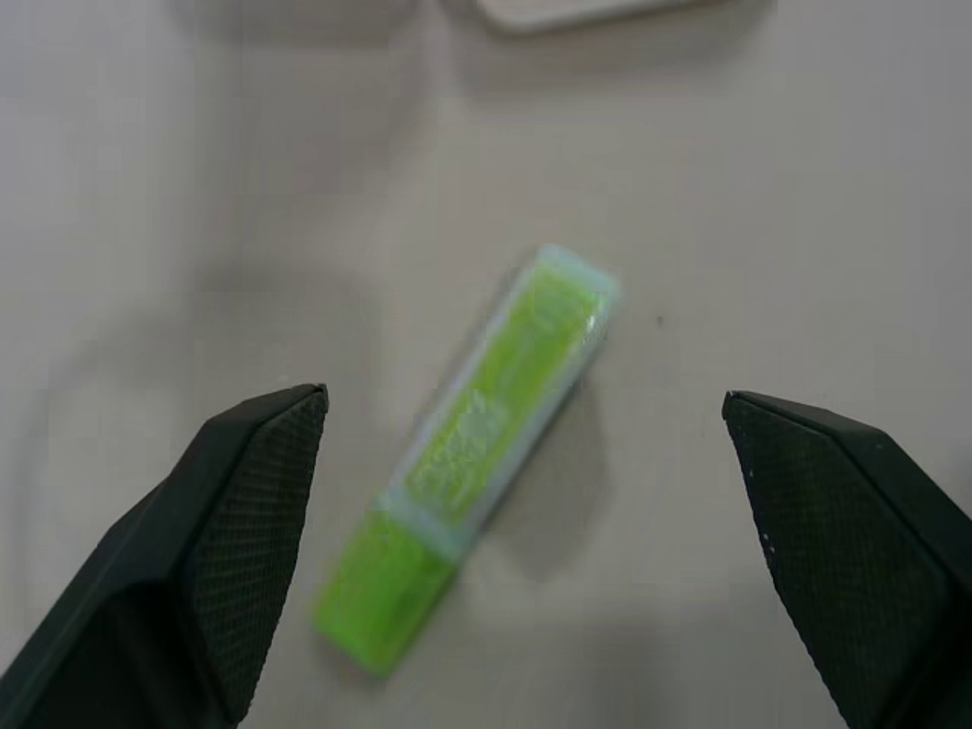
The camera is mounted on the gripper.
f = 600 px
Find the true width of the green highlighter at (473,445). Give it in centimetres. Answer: I'd say 2.7 cm.
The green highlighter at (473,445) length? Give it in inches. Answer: I'd put the green highlighter at (473,445) at 4.2 in.
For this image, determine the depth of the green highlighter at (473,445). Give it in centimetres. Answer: Around 13.9 cm.
